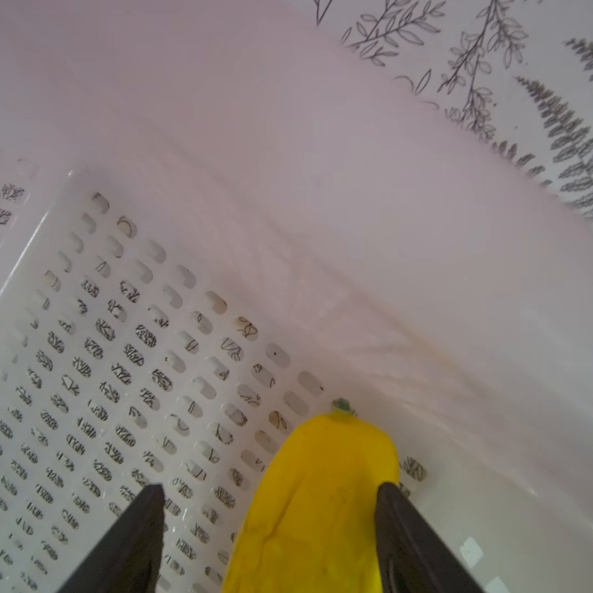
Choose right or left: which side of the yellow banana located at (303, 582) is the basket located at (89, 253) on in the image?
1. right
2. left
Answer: 2.
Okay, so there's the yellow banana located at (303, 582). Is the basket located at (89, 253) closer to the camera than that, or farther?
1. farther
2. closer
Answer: 1.
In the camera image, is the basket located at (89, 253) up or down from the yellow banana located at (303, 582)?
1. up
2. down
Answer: 1.
